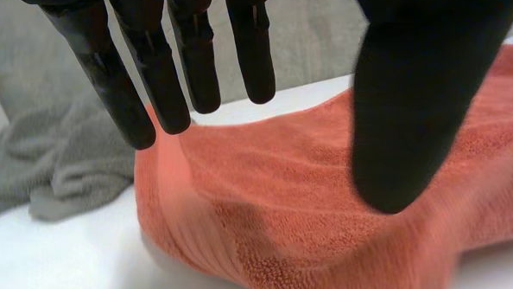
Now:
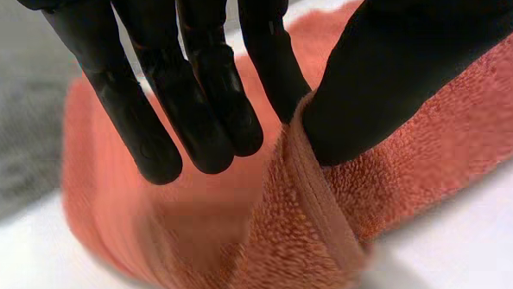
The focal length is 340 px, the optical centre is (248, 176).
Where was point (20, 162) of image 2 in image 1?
[83, 172]
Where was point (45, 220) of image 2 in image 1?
[95, 232]
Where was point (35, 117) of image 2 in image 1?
[104, 134]
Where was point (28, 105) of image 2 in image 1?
[99, 122]
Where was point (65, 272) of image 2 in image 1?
out of view
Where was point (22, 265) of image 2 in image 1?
[71, 271]
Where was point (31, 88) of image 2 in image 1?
[101, 106]
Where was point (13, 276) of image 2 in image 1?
[62, 280]
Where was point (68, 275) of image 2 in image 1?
out of view
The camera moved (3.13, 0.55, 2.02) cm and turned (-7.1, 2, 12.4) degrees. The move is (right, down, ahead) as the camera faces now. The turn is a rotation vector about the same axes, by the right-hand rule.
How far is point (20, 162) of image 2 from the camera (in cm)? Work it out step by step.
Same point in image 1: (83, 172)
Lens distortion: small
Corrected for the turn = (83, 172) rotated by (7.1, -2, -12.4) degrees = (66, 167)
Shift in x = 66 - 20 = 46 px
Pixels from centre = 66 - 248 = -182 px
Depth = (focal length * move right - pixels from centre * move ahead) / shift = (340 * 3.13 - (-182) * 2.02) / 46 = (1064.2 - (-367.64)) / 46 = 1431.84 / 46 = 31.1 cm
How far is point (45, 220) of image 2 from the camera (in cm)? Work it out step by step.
Same point in image 1: (95, 232)
Lens distortion: small
Corrected for the turn = (95, 232) rotated by (7.1, -2, -12.4) degrees = (95, 223)
Shift in x = 95 - 45 = 50 px
Pixels from centre = 95 - 248 = -153 px
Depth = (focal length * move right - pixels from centre * move ahead) / shift = (340 * 3.13 - (-153) * 2.02) / 50 = (1064.2 - (-309.06)) / 50 = 1373.26 / 50 = 27.5 cm
